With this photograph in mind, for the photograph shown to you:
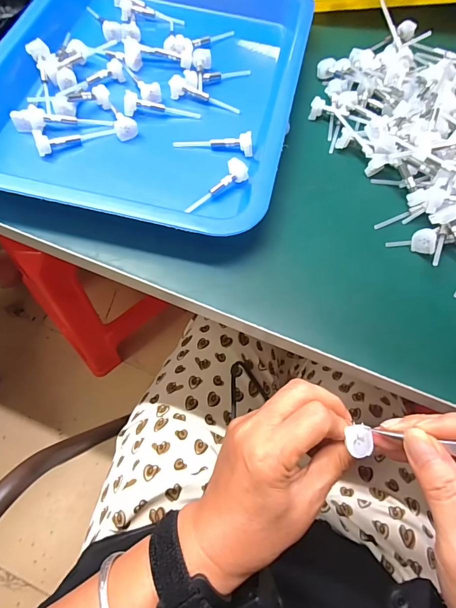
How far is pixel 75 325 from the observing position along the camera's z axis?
0.769m

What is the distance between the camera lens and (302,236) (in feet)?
0.958

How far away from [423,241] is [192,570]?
0.274m

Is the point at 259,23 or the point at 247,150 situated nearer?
the point at 247,150

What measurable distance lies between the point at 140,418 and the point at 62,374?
637 mm

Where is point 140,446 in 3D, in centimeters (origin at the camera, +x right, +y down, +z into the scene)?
(-10.2, 16.6, 42.8)

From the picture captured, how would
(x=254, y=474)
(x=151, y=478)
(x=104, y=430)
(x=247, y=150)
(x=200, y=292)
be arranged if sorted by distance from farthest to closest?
(x=104, y=430)
(x=151, y=478)
(x=247, y=150)
(x=200, y=292)
(x=254, y=474)

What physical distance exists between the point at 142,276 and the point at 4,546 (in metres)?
0.905

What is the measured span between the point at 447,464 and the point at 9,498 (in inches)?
14.26

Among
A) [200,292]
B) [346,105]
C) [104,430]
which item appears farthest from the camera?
[104,430]

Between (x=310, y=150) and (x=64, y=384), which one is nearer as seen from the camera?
(x=310, y=150)

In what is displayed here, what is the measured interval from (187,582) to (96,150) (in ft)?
1.064

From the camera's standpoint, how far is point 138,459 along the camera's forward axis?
0.418 meters

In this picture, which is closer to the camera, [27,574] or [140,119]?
[140,119]

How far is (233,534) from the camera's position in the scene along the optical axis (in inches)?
8.47

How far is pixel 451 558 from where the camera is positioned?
0.580 feet

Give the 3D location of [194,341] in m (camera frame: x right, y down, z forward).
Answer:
(-0.046, 0.052, 0.512)

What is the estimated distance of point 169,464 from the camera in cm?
40.5

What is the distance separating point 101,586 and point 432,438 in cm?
21.7

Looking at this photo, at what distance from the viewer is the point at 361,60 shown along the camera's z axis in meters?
0.370

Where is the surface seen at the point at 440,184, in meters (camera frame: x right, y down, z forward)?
(0.167, -0.094, 0.290)

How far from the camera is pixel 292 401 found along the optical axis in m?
0.233

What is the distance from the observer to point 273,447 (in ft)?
0.691
